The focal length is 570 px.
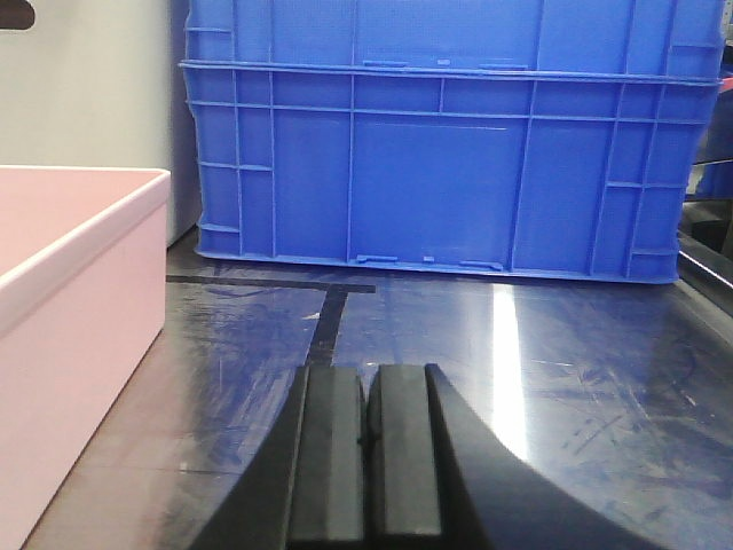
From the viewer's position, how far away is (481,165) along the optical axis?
18.42 inches

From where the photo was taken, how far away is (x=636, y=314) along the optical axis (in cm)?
44.3

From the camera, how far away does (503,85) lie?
1.488 feet

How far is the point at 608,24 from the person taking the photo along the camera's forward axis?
44.3 cm

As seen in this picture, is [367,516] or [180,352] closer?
[367,516]

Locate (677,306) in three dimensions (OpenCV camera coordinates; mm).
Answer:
(253, 41, 463)

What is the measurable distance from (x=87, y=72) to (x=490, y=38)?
0.316 m

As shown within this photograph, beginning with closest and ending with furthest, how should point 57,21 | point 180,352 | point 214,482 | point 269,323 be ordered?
1. point 214,482
2. point 180,352
3. point 269,323
4. point 57,21

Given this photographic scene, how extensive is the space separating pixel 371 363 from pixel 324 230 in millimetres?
179

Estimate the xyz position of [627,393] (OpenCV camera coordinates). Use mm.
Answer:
(152, 80, 333)

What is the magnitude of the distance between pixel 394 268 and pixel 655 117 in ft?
0.802

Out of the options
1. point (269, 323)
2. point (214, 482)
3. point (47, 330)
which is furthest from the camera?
point (269, 323)

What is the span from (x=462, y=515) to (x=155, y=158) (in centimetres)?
47.9

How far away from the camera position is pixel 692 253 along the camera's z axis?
531 mm

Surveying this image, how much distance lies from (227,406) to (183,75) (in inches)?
11.66

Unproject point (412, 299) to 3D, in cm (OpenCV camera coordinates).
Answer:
(3.7, 3.4, 44.8)

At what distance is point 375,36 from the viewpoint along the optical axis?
450mm

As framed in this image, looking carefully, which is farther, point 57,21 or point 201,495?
point 57,21

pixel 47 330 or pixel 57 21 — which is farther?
pixel 57 21

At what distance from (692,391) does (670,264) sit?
7.30 inches

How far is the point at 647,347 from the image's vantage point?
0.393 m

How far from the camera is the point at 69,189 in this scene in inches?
14.72

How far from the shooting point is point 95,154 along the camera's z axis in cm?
46.3
